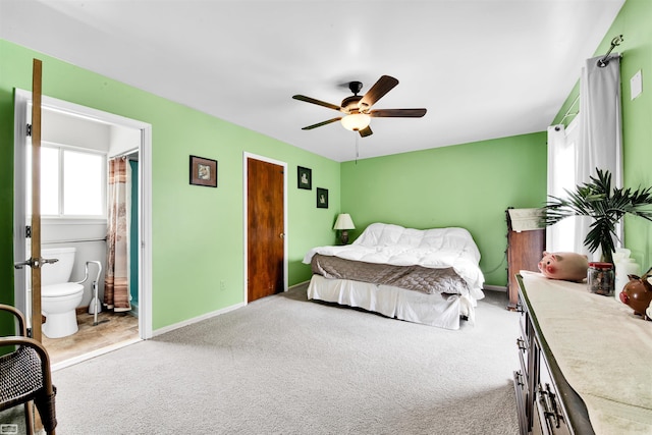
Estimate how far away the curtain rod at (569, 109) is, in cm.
257.6
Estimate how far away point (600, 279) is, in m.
1.271
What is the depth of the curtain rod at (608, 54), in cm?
160.2
